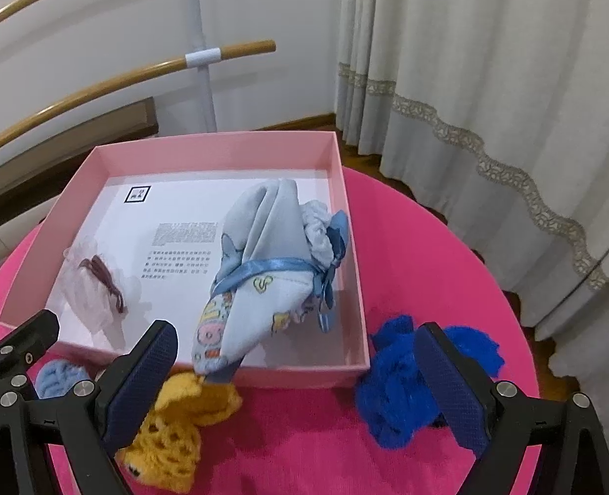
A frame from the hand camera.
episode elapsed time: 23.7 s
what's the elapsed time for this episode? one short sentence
The elapsed time is 23.7 s.
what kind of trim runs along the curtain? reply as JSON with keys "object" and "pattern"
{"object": "curtain", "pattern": "decorative lace-like band"}
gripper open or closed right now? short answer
Open
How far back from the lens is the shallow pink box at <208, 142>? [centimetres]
About 29.4 cm.
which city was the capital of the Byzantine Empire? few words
Constantinople
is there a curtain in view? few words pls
Yes, there is
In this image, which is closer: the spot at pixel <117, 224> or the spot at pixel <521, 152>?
The spot at pixel <117, 224>, it seems.
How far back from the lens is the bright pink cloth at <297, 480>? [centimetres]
Roughly 14.3 cm.
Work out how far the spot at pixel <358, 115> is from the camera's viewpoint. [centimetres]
Around 130.5 cm.
